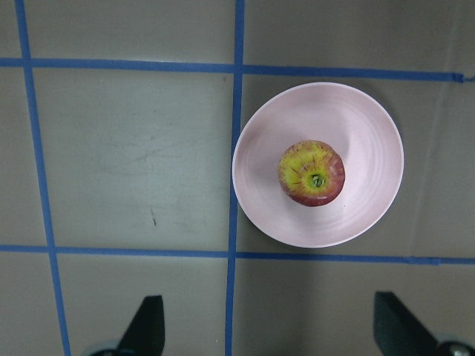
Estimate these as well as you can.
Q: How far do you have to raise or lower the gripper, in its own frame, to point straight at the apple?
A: 1.8 inches up
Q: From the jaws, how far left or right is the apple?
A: 2.4 inches to the right
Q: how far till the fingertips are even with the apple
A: 7.8 inches
